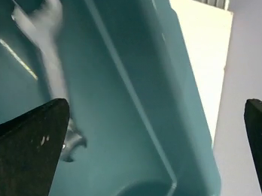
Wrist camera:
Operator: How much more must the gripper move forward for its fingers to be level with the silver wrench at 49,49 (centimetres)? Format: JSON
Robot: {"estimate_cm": 5.5}
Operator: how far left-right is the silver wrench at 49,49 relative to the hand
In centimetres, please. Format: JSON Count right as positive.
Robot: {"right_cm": -7.3}
